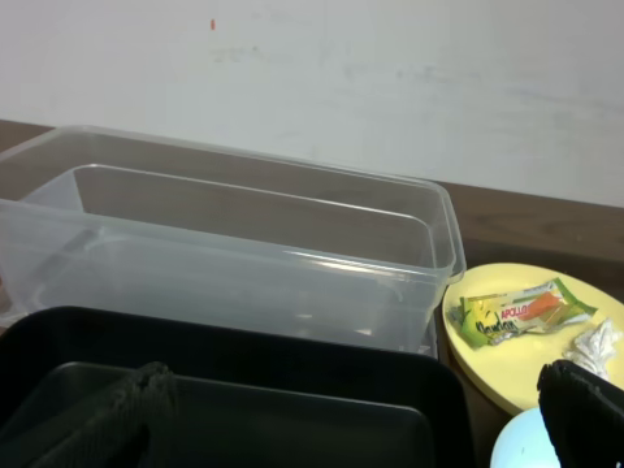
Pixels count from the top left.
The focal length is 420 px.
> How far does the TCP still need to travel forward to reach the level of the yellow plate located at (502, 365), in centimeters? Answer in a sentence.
The axial distance from the jaws to the yellow plate located at (502, 365) is 17.8cm.
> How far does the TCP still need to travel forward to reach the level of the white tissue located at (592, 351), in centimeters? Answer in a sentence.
The axial distance from the jaws to the white tissue located at (592, 351) is 19.2cm.
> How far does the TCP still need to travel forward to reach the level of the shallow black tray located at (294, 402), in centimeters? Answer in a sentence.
The axial distance from the jaws to the shallow black tray located at (294, 402) is 12.7cm.
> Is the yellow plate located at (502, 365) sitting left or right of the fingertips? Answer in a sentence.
Compared with the jaws, the yellow plate located at (502, 365) is off to the right.
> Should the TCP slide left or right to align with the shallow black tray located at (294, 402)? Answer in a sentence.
Aligning the TCP with the shallow black tray located at (294, 402) requires a shift to the left.
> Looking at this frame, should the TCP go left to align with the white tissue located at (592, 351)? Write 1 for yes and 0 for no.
0
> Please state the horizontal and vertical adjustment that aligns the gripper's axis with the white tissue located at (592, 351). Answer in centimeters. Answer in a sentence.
The alignment correction needed for the white tissue located at (592, 351) in the gripper's own frame is 19.0cm to the right and 16.1cm down.
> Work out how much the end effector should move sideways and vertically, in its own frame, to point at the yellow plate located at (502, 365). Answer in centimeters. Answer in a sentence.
In the end effector's frame, pointing the fingers straight at the yellow plate located at (502, 365) calls for a shift of 11.3cm to the right and 16.2cm down.
